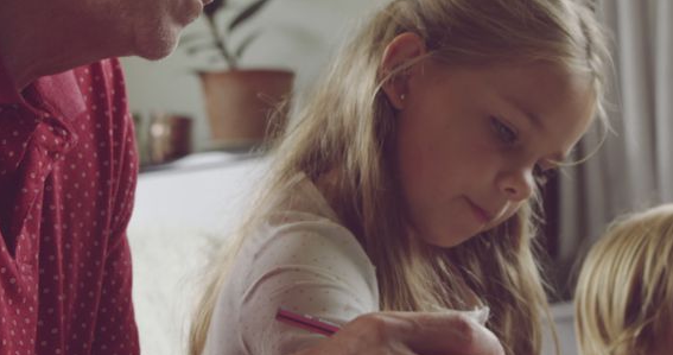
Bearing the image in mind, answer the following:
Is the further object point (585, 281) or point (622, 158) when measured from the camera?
point (622, 158)

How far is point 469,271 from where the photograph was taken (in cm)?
152

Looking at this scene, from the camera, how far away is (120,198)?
1489 mm

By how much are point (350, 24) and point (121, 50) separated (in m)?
0.39

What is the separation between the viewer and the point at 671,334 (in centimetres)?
168

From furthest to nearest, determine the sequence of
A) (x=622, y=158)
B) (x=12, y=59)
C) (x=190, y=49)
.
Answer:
1. (x=190, y=49)
2. (x=622, y=158)
3. (x=12, y=59)

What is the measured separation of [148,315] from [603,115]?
56.0 inches

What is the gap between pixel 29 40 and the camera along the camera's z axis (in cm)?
123

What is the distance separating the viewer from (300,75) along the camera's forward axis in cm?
416

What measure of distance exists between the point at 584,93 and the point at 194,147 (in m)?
3.08

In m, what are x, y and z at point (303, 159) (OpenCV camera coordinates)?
(-0.04, -0.02, 1.45)

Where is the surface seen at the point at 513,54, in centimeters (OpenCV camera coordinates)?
(18, -13, 135)

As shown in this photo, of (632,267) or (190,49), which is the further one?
(190,49)

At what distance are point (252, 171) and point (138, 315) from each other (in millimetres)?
979

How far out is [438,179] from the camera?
1.34 metres

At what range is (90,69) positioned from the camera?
1.48m

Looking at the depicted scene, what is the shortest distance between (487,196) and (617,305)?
0.50 meters

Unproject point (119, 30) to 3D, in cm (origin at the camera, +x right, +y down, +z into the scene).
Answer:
(-20, -14, 123)

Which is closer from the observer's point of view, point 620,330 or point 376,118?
point 376,118

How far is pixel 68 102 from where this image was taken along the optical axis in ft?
4.38

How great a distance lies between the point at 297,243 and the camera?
46.4 inches

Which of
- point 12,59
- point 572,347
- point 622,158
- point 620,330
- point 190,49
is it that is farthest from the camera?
point 190,49

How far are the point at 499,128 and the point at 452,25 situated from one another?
127mm
